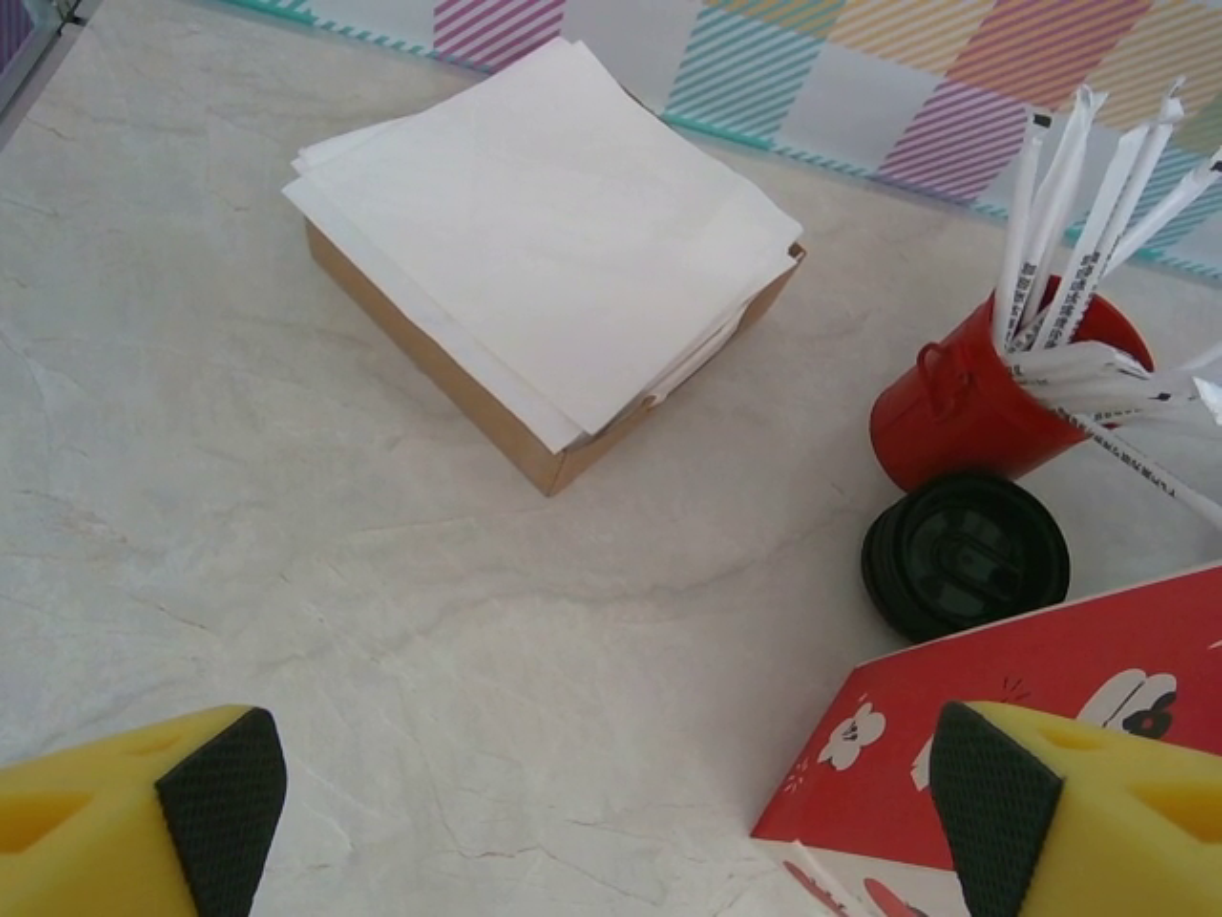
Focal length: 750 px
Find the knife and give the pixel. not in frame
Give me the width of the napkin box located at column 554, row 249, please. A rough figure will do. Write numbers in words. two hundred ten millimetres
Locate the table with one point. column 382, row 631
